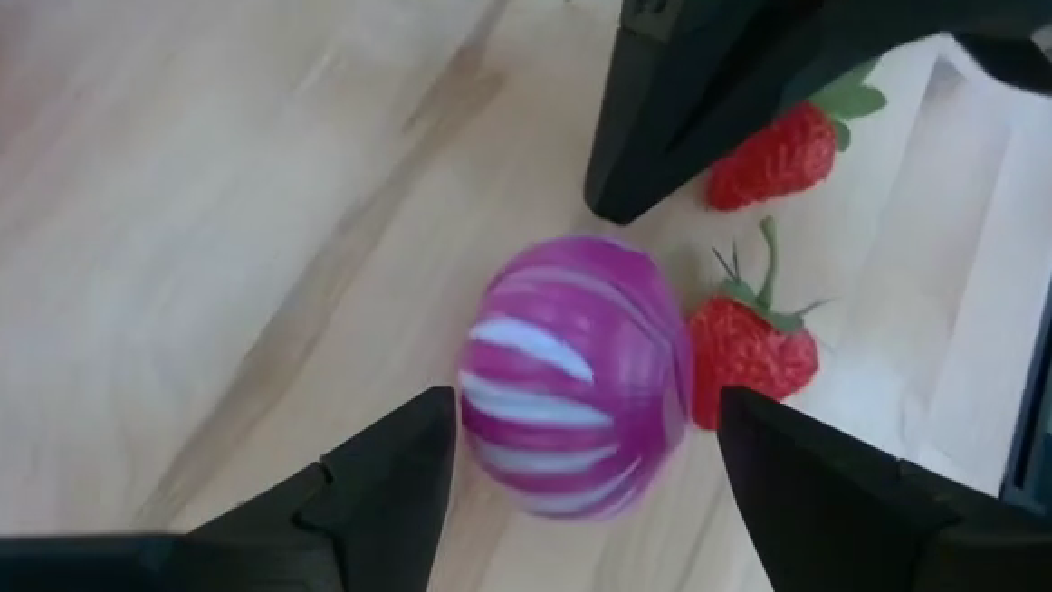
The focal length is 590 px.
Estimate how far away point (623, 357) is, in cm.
9.9
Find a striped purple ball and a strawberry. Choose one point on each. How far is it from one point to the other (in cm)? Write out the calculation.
Striped purple ball: at (576, 375), depth ≈ 9.7 cm
Strawberry: at (781, 162), depth ≈ 15.1 cm
Offset in the image plane ≈ 7.5 cm
Depth offset = 15.1 - 9.7 = 5.4 cm
Total distance = √(offset in the image plane² + depth offset²) = √(7.5² + 5.4²) = 9.2 cm
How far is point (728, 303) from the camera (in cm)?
14.2
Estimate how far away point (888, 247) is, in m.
0.197
